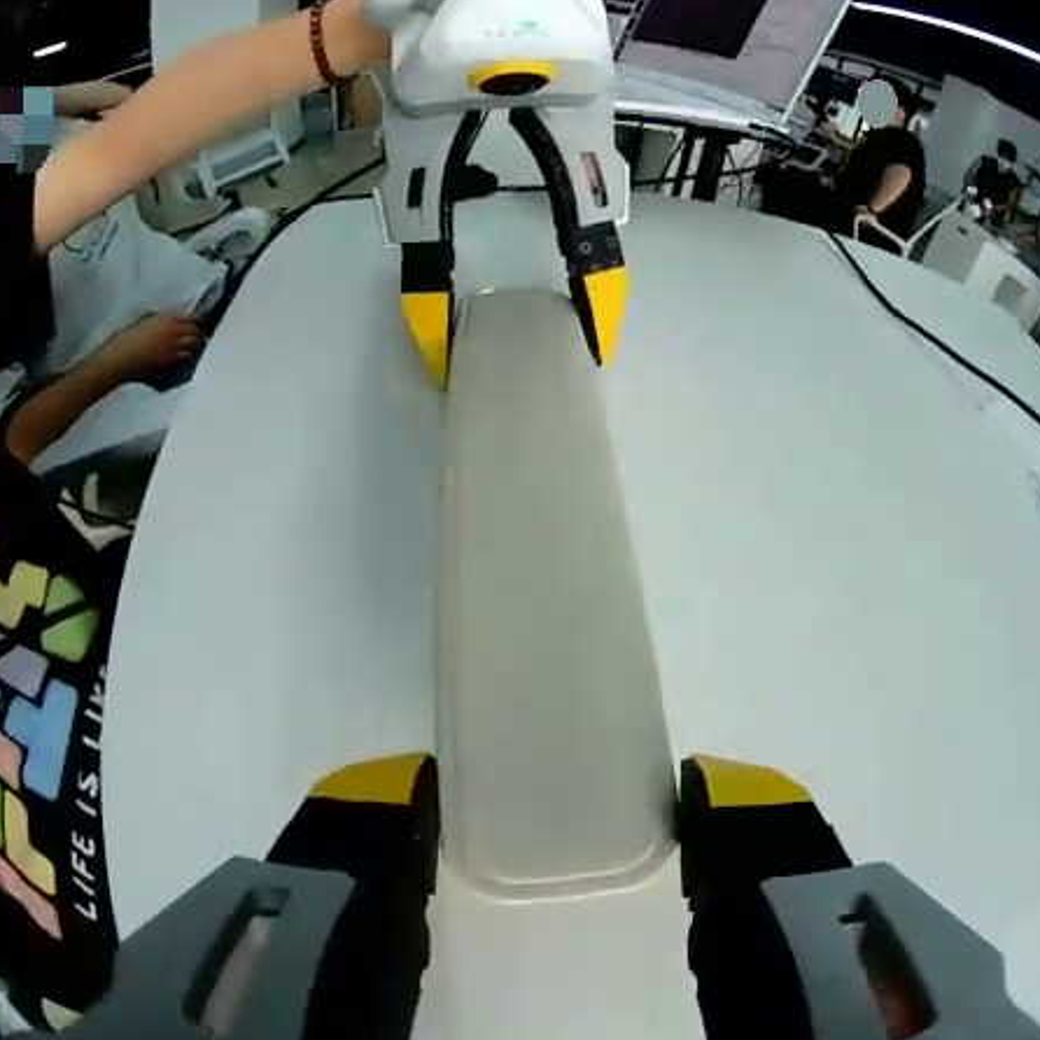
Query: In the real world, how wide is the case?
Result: I'd say 5.5 centimeters.
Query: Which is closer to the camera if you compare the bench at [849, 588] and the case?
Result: The case, I think.
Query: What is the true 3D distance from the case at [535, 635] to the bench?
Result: About 14.7 centimeters apart.
